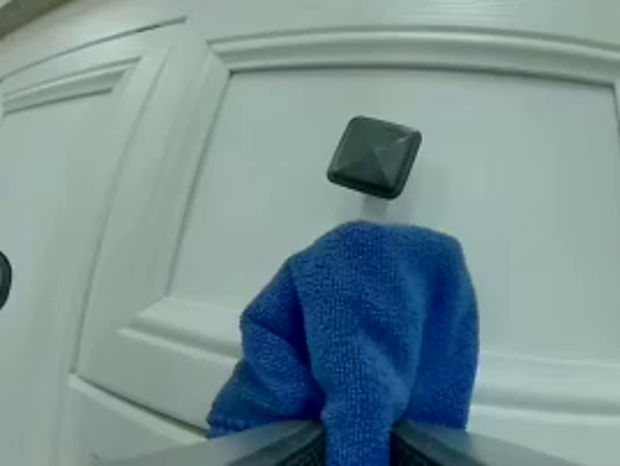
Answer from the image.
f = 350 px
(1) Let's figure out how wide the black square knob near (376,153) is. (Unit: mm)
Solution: About 30 mm
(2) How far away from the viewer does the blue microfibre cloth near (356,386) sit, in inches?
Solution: About 3.9 in
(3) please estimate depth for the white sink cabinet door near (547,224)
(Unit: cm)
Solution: About 12.6 cm
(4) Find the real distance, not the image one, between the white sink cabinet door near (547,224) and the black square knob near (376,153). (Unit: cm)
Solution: About 7.1 cm
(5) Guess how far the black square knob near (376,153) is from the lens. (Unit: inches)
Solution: About 5.0 in
